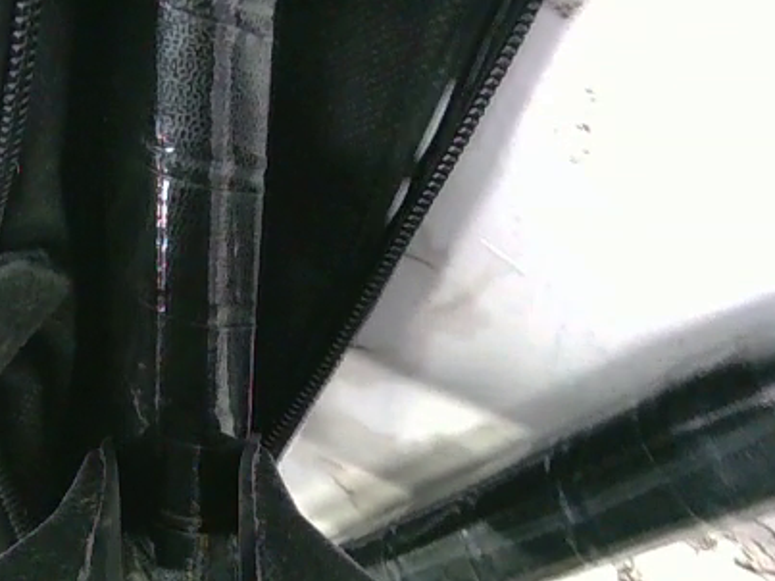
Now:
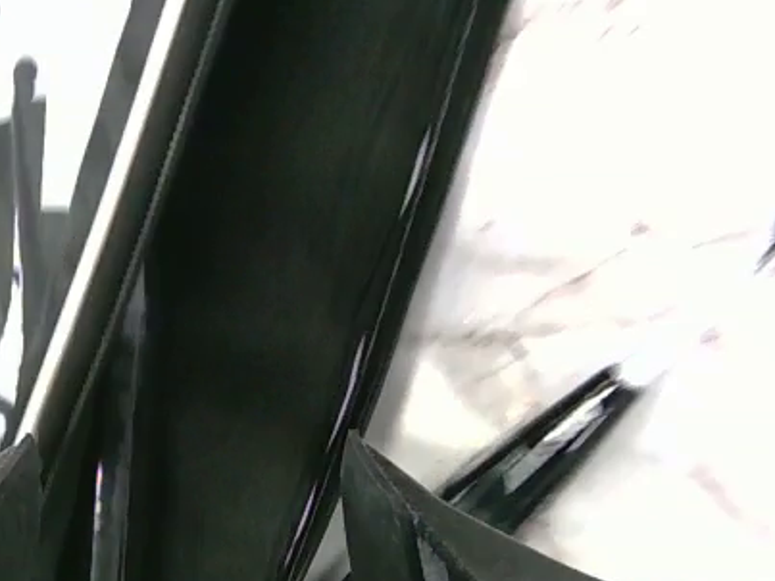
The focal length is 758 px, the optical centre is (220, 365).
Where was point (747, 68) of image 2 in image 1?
out of view
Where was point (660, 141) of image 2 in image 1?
out of view
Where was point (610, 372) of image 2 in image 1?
out of view
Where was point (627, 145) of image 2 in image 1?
out of view
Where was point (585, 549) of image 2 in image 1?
out of view
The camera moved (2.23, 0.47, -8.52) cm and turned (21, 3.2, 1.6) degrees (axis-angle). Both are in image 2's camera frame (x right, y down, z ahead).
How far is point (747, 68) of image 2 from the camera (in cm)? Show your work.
In image 1: out of view, so can't triangulate
Estimated depth ≈ 15.2 cm
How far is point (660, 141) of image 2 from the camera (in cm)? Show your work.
In image 1: out of view, so can't triangulate
Estimated depth ≈ 16.2 cm
